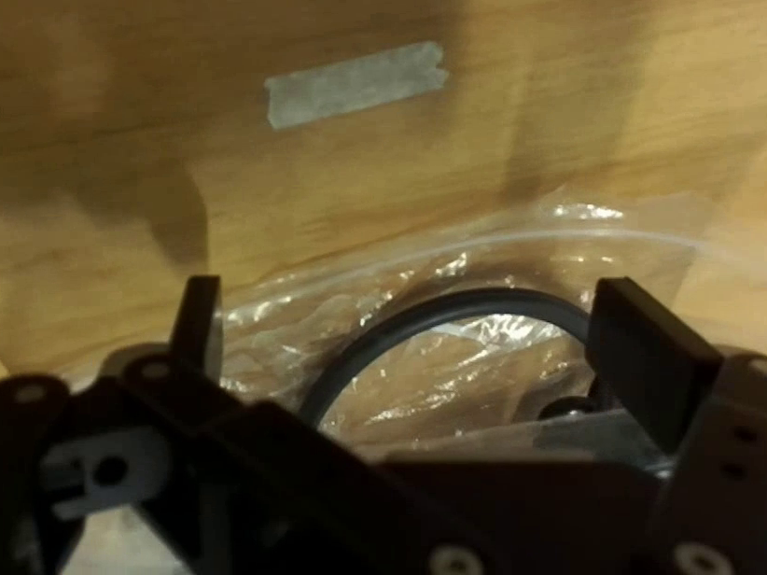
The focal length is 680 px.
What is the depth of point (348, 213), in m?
0.172
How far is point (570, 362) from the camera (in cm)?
23.9
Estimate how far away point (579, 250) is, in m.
0.205
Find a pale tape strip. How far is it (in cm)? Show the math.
Pixel: (357, 84)
Edge pixels: (267, 105), (441, 64)
Span in the image = sqrt((441 - 267)^2 + (105 - 64)^2) = 179 px
True span ≈ 3.9 cm
Distance = focal length * true span / span in the image = 680 * 3.9 / 179 = 14.8 cm
